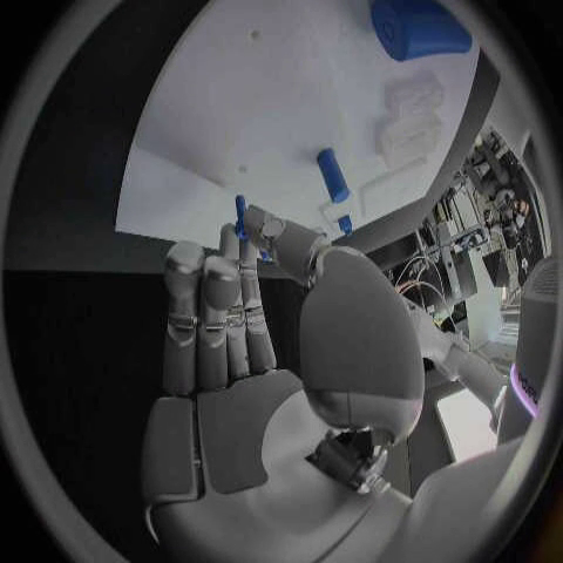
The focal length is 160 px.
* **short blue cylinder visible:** yes
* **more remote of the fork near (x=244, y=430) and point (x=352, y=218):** not in view
